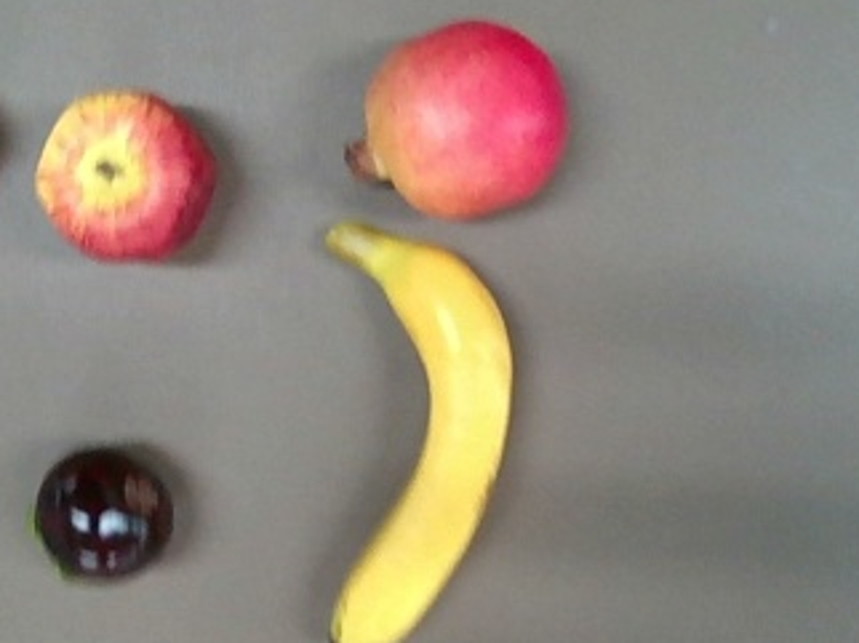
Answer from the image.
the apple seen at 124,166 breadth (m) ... 0.070
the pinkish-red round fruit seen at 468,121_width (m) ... 0.078
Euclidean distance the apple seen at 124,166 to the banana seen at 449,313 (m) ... 0.143
